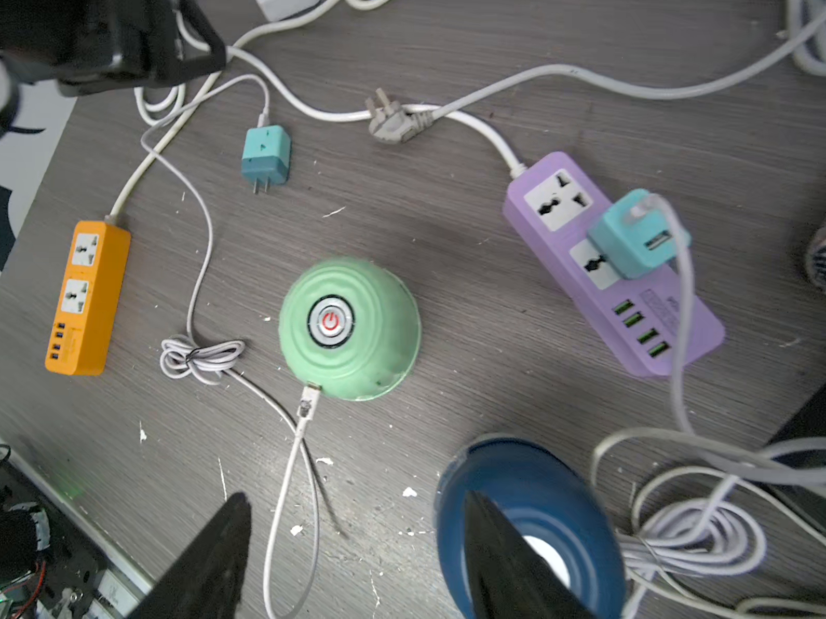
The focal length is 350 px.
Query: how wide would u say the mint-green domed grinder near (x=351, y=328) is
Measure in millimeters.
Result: around 86 mm
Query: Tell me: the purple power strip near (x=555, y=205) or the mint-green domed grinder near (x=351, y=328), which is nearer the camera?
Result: the mint-green domed grinder
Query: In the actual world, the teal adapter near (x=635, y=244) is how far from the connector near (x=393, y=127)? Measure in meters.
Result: around 0.206 m
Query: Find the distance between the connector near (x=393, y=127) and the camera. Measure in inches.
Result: around 12.1 in
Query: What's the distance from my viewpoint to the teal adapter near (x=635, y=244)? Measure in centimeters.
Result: around 19.3 cm
